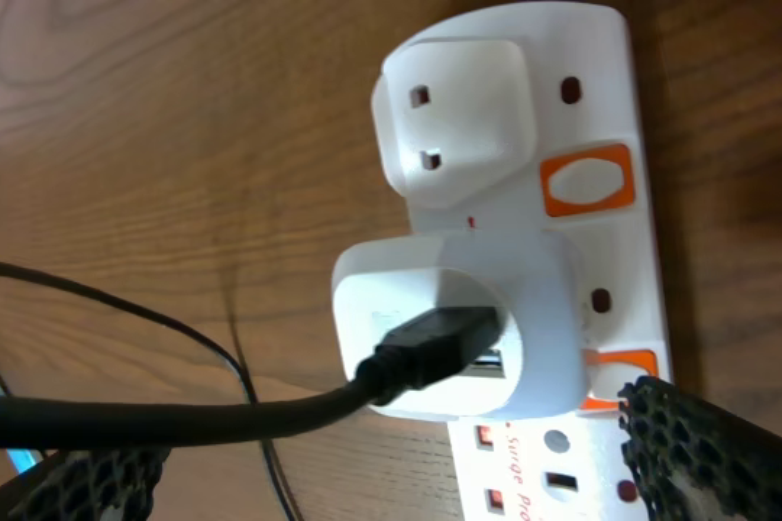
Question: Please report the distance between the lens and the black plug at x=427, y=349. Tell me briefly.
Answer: Depth: 3.2 inches.

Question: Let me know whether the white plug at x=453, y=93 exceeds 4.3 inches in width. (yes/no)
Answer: No.

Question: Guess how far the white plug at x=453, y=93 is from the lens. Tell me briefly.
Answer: Around 5.1 inches.

